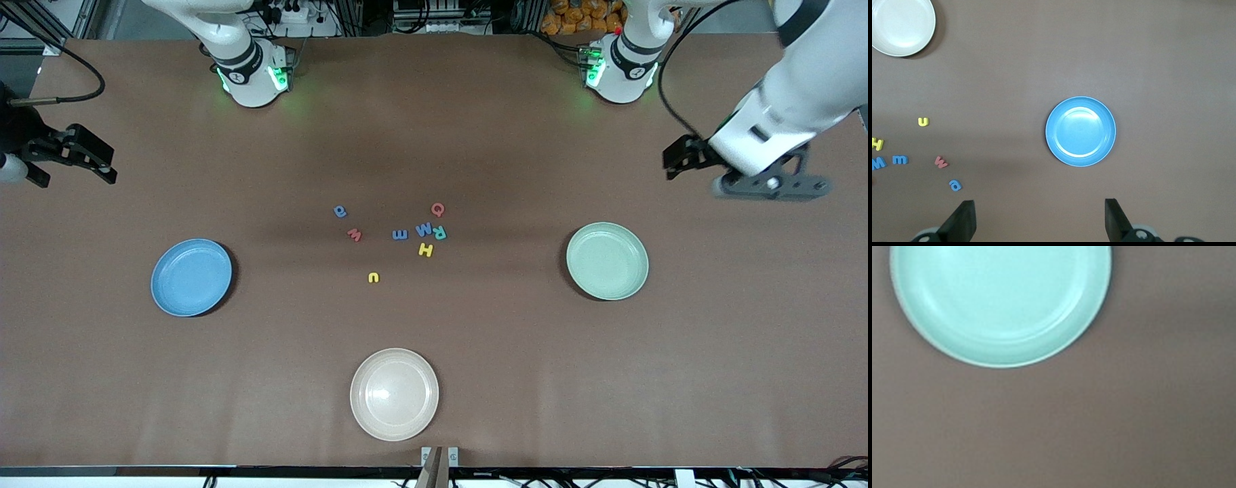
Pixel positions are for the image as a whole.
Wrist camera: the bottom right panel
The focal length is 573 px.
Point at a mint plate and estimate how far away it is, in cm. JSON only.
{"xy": [1002, 261], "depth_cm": 54.4}
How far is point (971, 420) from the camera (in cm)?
59.1
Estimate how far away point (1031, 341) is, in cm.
55.5
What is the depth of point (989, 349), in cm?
55.8
